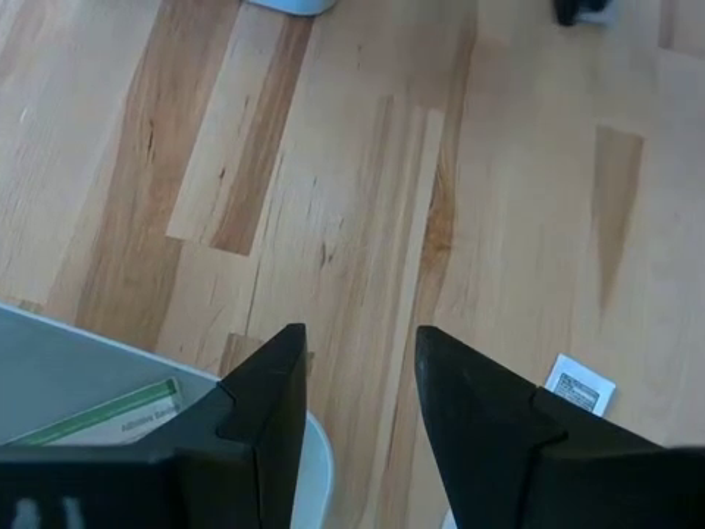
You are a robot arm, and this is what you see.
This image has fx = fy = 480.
wrist-cam gripper alignment to the green-white strip: 3.3 inches to the left; 2.8 inches down
